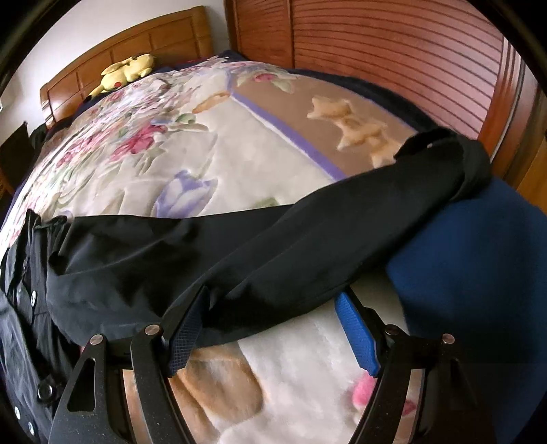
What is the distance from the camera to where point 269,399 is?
0.118 m

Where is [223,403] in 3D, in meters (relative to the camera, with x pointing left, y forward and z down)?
(0.039, 0.116, 0.125)

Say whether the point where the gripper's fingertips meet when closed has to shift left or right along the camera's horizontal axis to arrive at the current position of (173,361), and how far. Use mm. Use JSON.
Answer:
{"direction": "left", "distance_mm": 40}

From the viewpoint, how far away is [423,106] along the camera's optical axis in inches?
13.08

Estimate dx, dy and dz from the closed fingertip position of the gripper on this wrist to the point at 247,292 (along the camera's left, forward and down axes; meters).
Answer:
(0.019, 0.003, 0.001)

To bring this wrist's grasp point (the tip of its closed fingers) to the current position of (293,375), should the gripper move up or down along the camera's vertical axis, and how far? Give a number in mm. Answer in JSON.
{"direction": "down", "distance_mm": 64}

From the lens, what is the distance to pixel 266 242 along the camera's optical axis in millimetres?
143

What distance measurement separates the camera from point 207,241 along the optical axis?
7.17 inches

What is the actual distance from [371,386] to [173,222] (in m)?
0.231

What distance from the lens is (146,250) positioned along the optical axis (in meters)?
0.169

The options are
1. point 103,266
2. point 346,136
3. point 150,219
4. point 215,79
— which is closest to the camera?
point 103,266

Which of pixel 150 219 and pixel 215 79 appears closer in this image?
pixel 150 219

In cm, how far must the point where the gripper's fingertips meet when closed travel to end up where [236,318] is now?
3.3

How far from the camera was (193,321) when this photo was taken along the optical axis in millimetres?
90

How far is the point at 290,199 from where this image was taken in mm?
211

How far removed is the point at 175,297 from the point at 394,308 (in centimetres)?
17.4

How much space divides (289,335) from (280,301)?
1.47 inches

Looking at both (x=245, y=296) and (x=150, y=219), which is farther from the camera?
(x=150, y=219)

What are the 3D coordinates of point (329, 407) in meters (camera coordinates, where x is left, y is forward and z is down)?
(-0.038, 0.110, 0.124)

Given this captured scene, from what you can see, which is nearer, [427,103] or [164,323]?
[164,323]

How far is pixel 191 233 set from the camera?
7.40 inches

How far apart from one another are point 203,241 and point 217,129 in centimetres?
22.0

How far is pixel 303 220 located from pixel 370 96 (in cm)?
36.3

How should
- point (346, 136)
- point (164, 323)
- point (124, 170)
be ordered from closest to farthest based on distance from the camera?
point (164, 323) < point (346, 136) < point (124, 170)

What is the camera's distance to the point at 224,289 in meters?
0.138

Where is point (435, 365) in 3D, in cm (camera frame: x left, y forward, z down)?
(-6.2, 5.3, 5.2)

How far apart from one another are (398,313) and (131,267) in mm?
226
